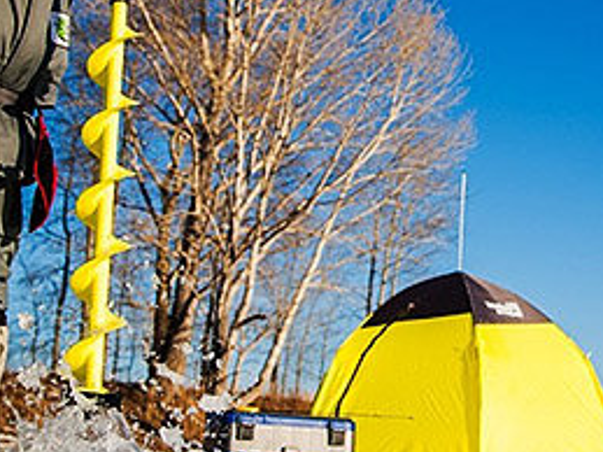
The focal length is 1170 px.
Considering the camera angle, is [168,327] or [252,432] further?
[168,327]

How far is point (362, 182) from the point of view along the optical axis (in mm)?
17199

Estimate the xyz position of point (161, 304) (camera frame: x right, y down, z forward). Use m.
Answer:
(-1.81, 1.01, 15.66)

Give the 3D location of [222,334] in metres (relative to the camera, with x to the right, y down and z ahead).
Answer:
(-1.01, 1.39, 15.36)

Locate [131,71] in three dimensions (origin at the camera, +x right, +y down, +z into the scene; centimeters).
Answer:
(-231, -212, 1615)

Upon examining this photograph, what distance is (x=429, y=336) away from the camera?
806 centimetres

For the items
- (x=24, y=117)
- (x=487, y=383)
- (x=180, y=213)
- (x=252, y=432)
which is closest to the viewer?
(x=24, y=117)

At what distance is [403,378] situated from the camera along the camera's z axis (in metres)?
8.06

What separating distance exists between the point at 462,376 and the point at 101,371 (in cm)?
485

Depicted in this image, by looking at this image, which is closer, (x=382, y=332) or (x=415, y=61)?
(x=382, y=332)

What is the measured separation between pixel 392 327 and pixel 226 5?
8444 millimetres

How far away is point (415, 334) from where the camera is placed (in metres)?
8.20

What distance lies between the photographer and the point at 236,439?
13.3 ft

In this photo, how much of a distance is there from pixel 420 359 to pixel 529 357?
743 millimetres

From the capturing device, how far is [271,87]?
53.0ft

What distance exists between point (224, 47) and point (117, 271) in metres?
3.30

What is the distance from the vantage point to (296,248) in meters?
16.8

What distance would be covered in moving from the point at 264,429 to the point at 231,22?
12.2 meters

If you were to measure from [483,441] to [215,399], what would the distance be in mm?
3597

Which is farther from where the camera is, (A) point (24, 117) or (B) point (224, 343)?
(B) point (224, 343)

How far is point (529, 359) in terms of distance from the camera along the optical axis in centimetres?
782

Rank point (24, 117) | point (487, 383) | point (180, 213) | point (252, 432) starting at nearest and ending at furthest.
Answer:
1. point (24, 117)
2. point (252, 432)
3. point (487, 383)
4. point (180, 213)

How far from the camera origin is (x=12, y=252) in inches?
139
